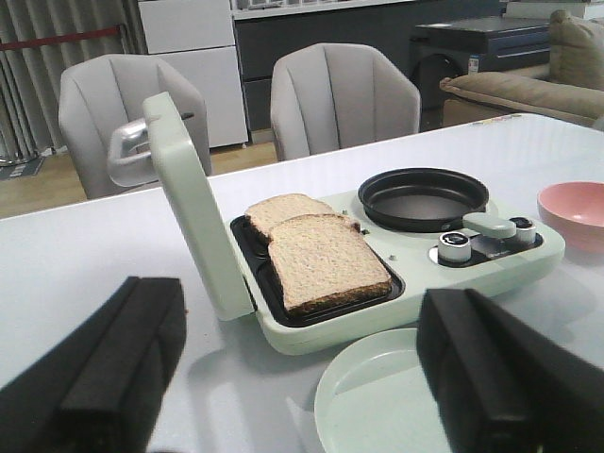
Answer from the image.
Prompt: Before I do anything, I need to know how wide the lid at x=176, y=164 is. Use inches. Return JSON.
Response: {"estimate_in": 1.2}

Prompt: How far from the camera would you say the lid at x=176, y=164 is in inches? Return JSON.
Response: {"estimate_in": 12.9}

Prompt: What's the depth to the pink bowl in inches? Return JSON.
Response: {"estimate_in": 25.2}

